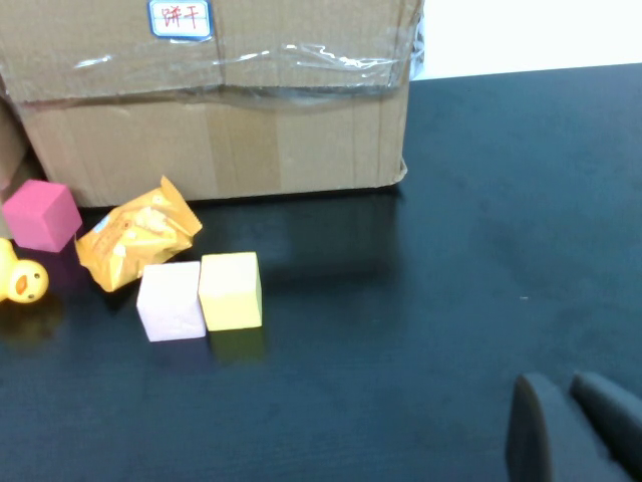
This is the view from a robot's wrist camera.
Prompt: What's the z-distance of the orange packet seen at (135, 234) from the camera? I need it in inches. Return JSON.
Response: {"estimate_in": 16.9}

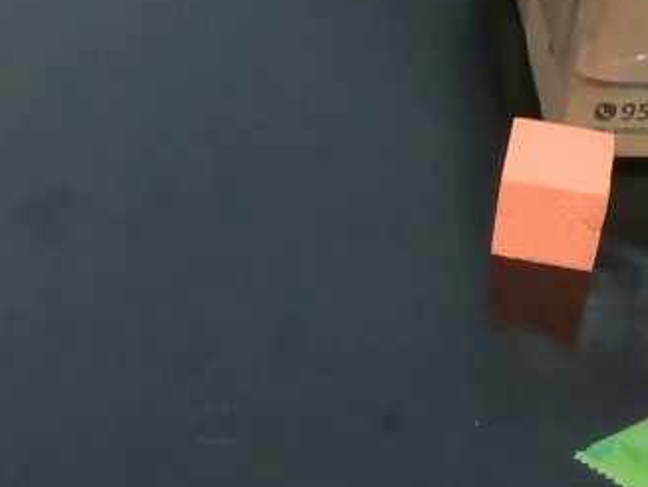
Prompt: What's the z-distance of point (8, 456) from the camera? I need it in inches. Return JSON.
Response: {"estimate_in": 14.4}

